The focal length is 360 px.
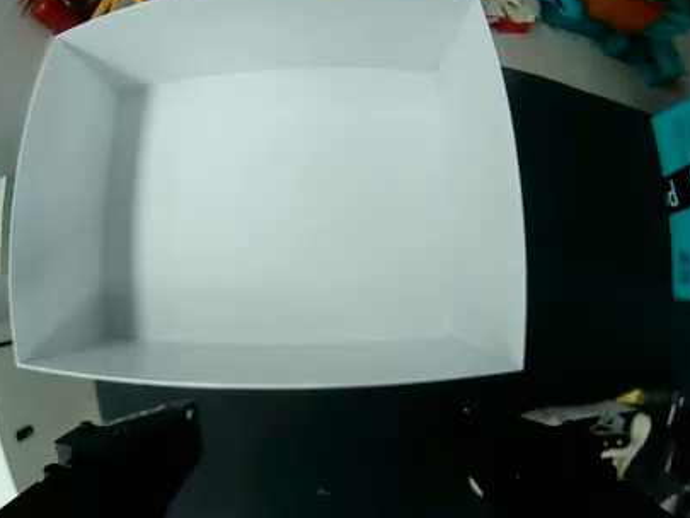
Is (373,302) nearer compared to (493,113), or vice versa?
(493,113)

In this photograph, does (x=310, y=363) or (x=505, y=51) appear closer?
(x=310, y=363)

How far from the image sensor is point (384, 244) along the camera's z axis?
347 mm

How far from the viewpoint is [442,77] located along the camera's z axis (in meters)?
0.341

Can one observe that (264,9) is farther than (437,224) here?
No

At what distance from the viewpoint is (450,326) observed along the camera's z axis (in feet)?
1.137

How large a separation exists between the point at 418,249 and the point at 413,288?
0.039m

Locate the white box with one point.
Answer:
(268, 172)

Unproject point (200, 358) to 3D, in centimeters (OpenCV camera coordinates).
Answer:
(-11.6, 7.9, 26.4)

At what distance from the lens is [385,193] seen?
350mm

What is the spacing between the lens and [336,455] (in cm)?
33.2

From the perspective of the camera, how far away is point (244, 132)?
34.6 cm

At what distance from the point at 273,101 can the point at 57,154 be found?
22.6cm

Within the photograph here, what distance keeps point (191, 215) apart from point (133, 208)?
72mm

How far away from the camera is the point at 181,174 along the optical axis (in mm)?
340

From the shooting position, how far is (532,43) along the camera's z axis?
119.3cm

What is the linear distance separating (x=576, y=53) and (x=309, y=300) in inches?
68.72

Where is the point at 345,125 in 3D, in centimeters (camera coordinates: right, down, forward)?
(0.1, -13.8, 35.2)
